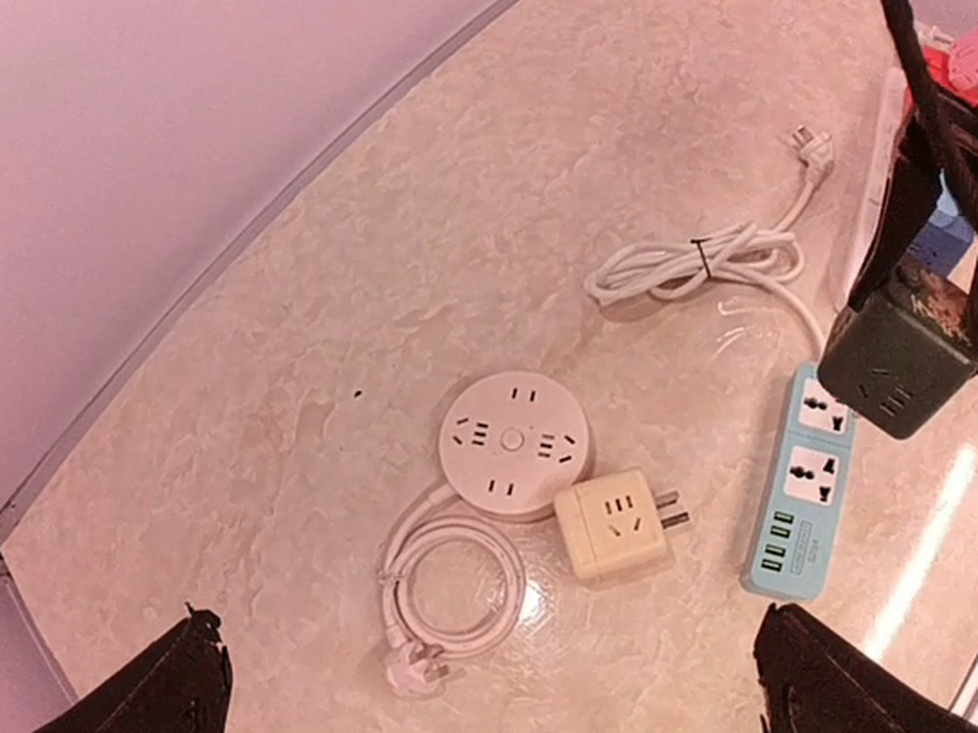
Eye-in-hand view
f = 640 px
Quick check: is the hand left or right of the teal power strip in the frame? left
If the gripper's fingertips can travel only 20cm, is the beige cube adapter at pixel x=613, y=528 out of reach? (Y/N) Y
